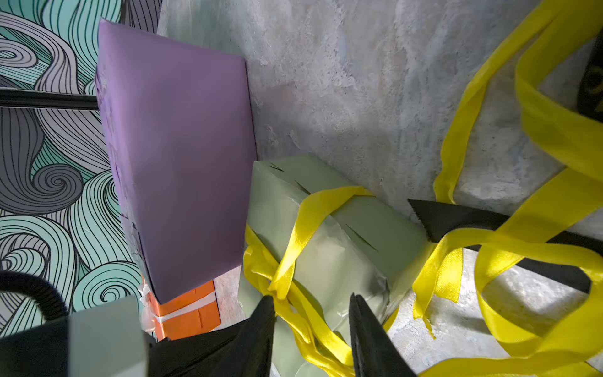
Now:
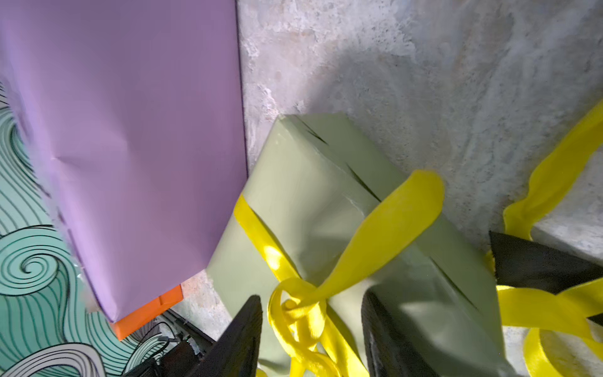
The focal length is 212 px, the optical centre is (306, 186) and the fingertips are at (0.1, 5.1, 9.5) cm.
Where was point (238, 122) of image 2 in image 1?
[252, 153]
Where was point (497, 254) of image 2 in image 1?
[423, 217]
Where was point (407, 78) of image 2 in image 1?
[353, 100]
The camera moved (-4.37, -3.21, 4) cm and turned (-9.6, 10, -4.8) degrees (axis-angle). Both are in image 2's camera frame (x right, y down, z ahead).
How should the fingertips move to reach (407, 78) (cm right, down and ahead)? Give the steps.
In image 1: (353, 100)
Lens distortion: small
With the camera's turn undone = (353, 100) rotated by (9.6, -10, 4.8) degrees = (326, 61)
Shift in x = 326 - 407 = -81 px
Pixels from centre = 326 - 306 = 20 px
Depth = (focal length × move right - pixels from centre × move ahead) / shift = (212 × (-4.37) - 20 × 4) / (-81) = (-926.44 - 80) / (-81) = -1006.44 / (-81) = 12.4 cm
Right of the camera ≈ 5.9 cm
Down from the camera ≈ -5.9 cm
From the fingertips = (right, down, depth) - fingertips = (5.9, -5.9, 12.4) - (0.1, 5.1, 9.5) = (5.8, -11.0, 2.9) cm
Between the fingers? no
